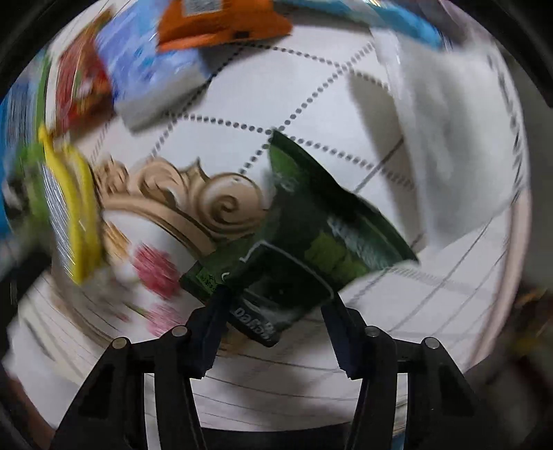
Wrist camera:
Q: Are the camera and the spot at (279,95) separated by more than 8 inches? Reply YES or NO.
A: NO.
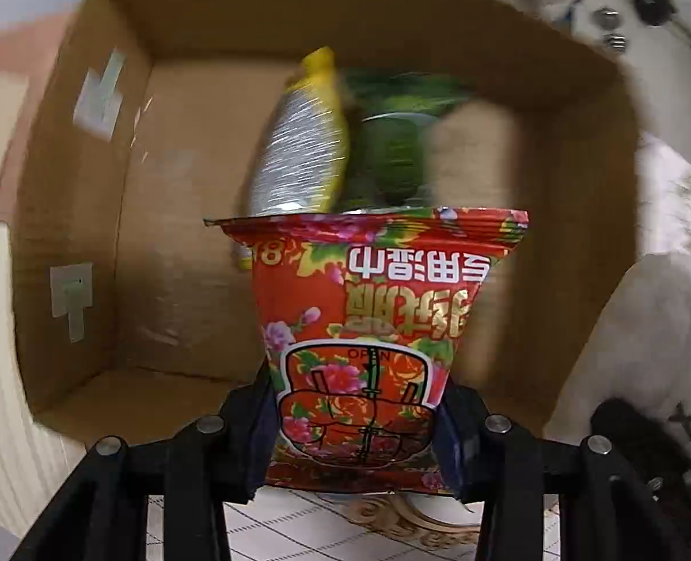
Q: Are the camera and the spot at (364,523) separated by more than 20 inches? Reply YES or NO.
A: NO.
